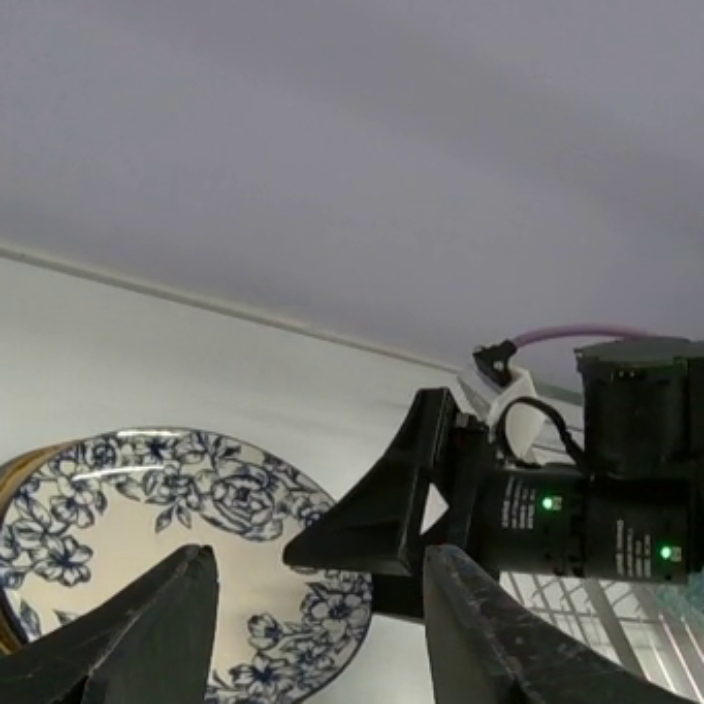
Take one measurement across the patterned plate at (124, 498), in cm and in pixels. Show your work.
Real span ≈ 21.0 cm
Opposite edges: (21, 486), (357, 649)
Apparent span = √((357 - 21)² + (649 - 486)²) = 373 px
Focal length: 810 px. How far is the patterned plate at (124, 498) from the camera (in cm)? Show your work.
Distance = focal length × real span / apparent span = 810 × 21.0 / 373 = 45.6 cm
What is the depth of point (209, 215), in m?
0.741
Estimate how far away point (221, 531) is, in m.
0.514
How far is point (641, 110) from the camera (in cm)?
75.1
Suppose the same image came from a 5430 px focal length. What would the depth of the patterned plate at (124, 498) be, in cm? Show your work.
Distance = focal length × real span / apparent span = 5430 × 21.0 / 373 = 305.7 cm
